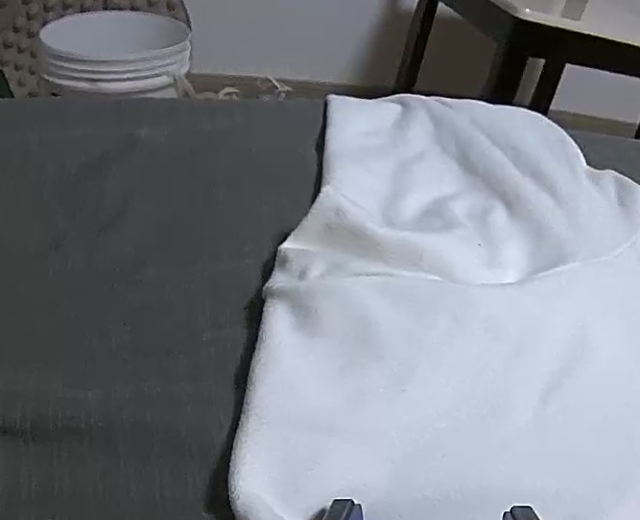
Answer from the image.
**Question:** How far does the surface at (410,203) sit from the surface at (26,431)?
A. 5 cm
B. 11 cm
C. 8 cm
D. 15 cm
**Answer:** D

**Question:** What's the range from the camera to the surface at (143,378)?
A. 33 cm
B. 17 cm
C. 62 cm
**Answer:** B

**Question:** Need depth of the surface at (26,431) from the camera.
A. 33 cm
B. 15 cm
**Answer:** B

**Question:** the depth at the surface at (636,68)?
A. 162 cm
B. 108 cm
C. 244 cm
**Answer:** B

